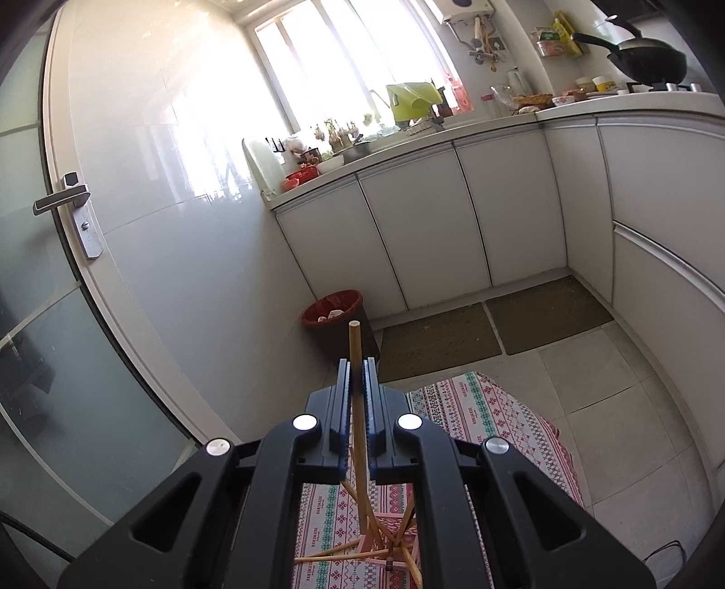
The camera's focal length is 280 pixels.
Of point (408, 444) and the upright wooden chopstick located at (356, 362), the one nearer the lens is point (408, 444).
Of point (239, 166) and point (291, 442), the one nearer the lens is point (291, 442).
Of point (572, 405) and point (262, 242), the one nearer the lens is point (572, 405).
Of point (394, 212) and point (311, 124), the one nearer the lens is point (394, 212).
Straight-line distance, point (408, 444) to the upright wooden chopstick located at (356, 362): 5 cm.
